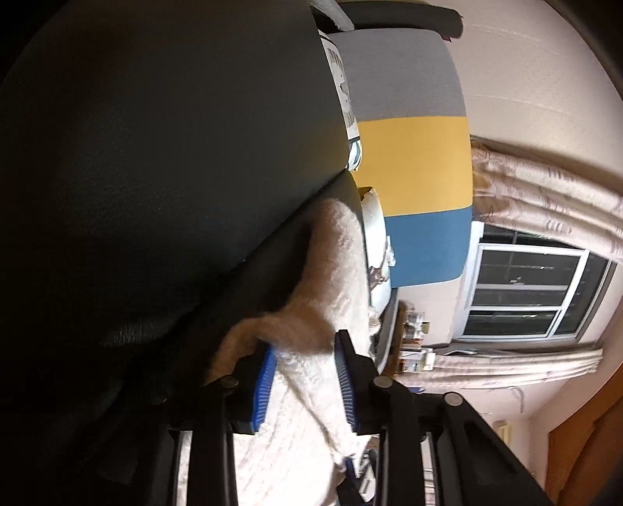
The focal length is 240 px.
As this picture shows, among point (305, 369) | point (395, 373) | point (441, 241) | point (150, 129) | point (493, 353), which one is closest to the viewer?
point (150, 129)

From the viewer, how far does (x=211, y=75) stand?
0.080 meters

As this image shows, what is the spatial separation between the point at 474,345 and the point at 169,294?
2.041 m

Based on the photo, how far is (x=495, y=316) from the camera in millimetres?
1399

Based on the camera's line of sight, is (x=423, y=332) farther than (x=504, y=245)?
Yes

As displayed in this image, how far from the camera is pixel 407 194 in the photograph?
811mm

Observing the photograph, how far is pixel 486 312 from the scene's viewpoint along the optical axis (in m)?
1.406

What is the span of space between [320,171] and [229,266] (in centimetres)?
14.4

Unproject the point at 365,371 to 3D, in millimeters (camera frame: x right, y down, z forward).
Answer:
(23, 39, 86)

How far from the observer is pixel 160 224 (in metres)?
0.074

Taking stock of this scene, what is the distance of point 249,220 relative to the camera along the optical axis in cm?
12.2

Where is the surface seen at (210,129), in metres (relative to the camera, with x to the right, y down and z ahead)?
(-0.044, -0.064, 0.088)

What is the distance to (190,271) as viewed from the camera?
9.0 centimetres

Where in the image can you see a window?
(525, 291)

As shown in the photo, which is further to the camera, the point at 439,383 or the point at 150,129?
the point at 439,383

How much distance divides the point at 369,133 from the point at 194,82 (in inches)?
31.31

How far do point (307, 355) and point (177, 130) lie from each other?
0.119m

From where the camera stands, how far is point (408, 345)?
1356 mm
